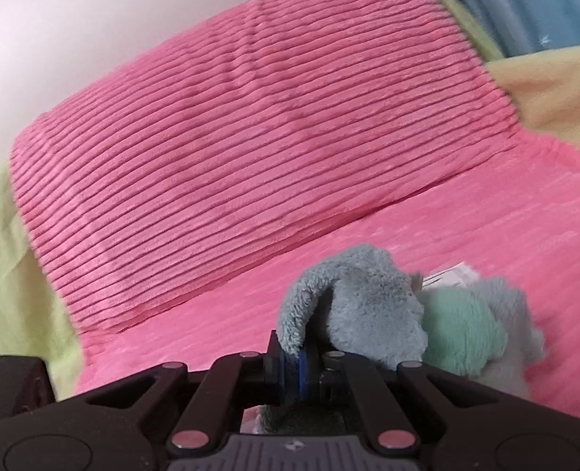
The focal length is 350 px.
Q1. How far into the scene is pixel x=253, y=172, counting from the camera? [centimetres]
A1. 51 cm

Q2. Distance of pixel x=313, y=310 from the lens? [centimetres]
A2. 11 cm

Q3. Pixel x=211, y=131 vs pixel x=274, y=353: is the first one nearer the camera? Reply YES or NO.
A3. NO

